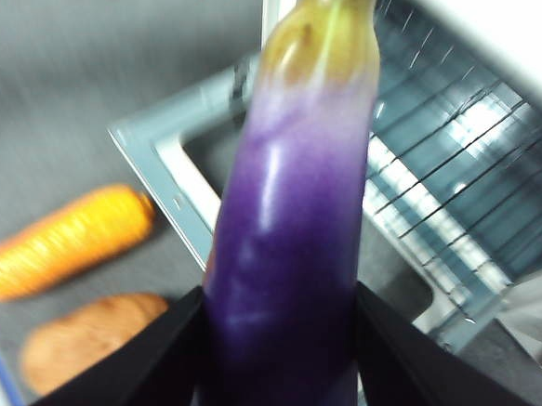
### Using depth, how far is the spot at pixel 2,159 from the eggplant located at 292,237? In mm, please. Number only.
370

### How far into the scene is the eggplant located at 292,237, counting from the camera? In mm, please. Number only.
96

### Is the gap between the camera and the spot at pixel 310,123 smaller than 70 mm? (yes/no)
no

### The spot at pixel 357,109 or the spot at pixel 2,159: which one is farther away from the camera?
spot at pixel 2,159

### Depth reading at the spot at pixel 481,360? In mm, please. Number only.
327

